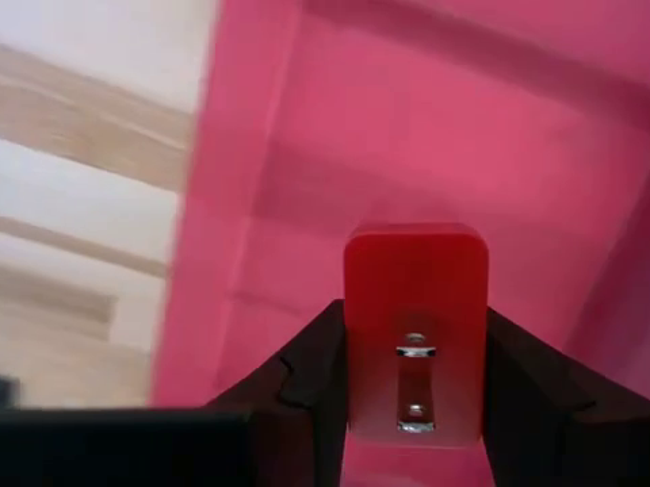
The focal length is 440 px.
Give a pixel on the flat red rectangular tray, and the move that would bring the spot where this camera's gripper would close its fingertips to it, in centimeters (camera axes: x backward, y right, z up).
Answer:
(584, 149), offset (-8.5, 9.9, 6.3)

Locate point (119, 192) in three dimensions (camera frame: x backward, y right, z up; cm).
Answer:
(-21.4, -9.5, 2.4)

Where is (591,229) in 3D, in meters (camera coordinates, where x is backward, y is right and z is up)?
(-0.202, 0.130, 0.007)

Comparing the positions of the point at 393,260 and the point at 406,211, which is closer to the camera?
the point at 393,260

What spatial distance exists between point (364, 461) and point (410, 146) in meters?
0.174

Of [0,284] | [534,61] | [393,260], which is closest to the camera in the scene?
[393,260]

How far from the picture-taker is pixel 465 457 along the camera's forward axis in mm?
241

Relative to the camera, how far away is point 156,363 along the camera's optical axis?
241mm

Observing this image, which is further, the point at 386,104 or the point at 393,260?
the point at 386,104

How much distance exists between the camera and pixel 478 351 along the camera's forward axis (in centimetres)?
8.2

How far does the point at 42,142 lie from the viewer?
209mm

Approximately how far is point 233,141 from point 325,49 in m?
0.057

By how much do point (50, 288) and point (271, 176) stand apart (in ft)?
0.414

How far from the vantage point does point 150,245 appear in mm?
221

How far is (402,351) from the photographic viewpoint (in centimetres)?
8.4

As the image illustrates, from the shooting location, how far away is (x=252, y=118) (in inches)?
7.85

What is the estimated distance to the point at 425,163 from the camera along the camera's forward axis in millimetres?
200

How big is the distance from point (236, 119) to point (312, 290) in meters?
0.088
